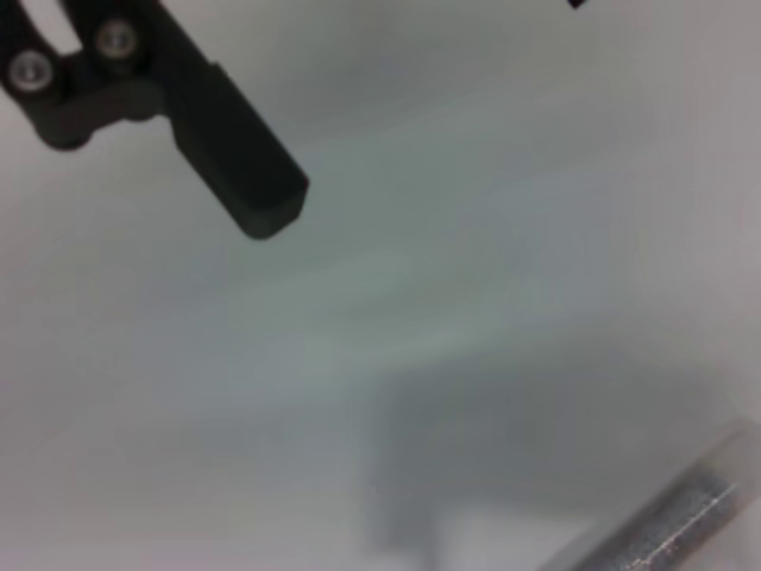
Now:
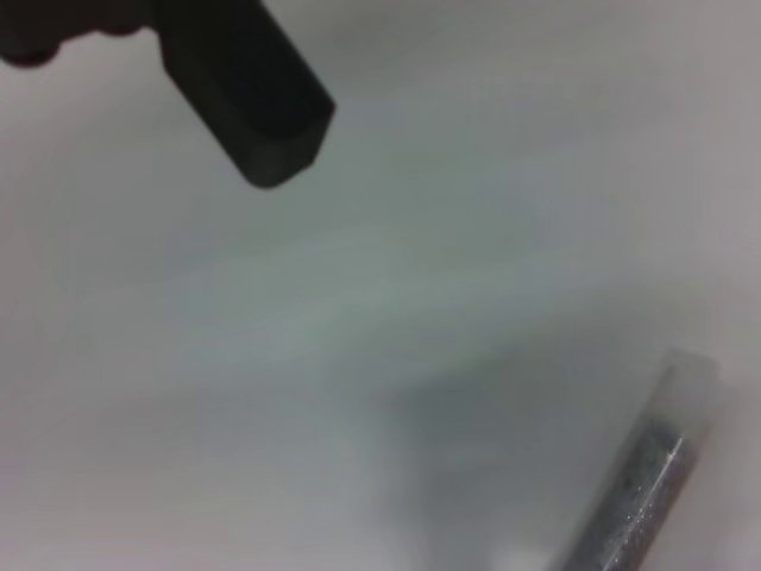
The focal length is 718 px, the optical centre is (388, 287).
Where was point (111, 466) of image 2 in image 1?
[142, 491]
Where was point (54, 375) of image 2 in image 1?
[88, 406]
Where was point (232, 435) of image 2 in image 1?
[254, 459]
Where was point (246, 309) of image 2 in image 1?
[265, 340]
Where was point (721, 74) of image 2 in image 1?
[706, 105]
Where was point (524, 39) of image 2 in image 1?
[518, 80]
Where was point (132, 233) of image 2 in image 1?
[158, 272]
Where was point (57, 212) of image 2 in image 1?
[89, 254]
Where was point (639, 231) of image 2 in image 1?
[632, 256]
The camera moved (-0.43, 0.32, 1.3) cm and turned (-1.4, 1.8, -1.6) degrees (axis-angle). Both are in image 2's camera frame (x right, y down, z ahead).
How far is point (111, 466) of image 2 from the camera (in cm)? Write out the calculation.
Match in image 1: (142, 491)
Lens distortion: small
Corrected for the turn = (142, 491) rotated by (1.4, -1.8, 1.6) degrees = (113, 467)
Parallax in x = 113 - 111 = 2 px, too small to triangulate
Depth by eye ≈ 19.4 cm
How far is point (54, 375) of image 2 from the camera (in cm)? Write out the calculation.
Match in image 1: (88, 406)
Lens distortion: small
Corrected for the turn = (88, 406) rotated by (1.4, -1.8, 1.6) degrees = (59, 381)
Parallax in y = 381 - 375 = 6 px, too small to triangulate
Depth by eye ≈ 19.9 cm
